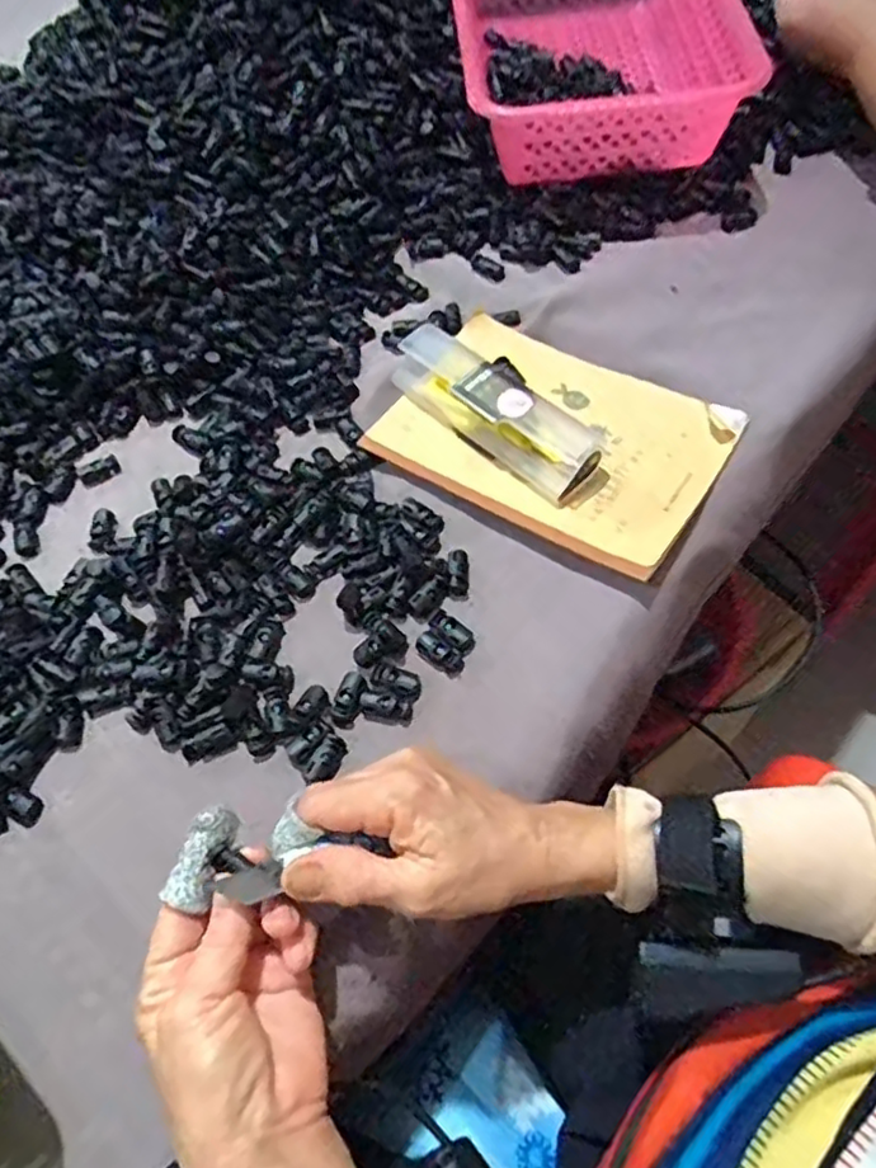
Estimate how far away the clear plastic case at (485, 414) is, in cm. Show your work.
Endpoints: (401, 340), (590, 476)
Real size ≈ 15.0 cm
Apparent size = √((590 − 401)² + (476 − 340)²) = 233 px
Focal length ≈ 760 px
Distance = focal length × real size / apparent size = 760 × 15.0 / 233 = 48.9 cm
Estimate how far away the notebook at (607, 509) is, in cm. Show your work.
Endpoints: (399, 398), (682, 534)
Real size ≈ 20.5 cm
Apparent size = √((682 − 399)² + (534 − 398)²) = 314 px
Distance = focal length × real size / apparent size = 760 × 20.5 / 314 = 49.6 cm
